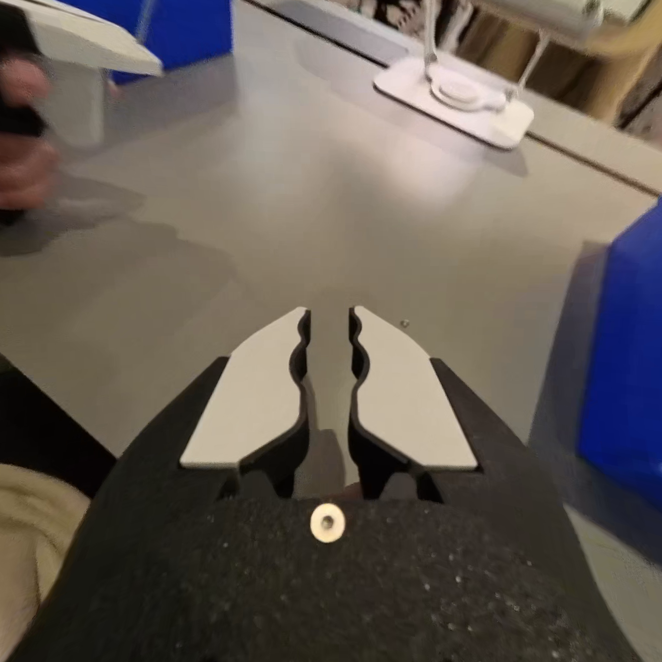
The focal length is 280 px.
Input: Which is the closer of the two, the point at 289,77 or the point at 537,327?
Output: The point at 537,327.
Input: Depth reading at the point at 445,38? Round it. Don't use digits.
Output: One hundred ninety centimetres.
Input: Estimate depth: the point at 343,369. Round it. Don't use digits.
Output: Nineteen centimetres.
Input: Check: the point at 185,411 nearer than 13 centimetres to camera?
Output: Yes.
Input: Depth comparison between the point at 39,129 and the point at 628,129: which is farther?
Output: The point at 628,129.
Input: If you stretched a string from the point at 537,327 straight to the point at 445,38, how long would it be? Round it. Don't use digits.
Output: Two hundred sixty-eight centimetres.
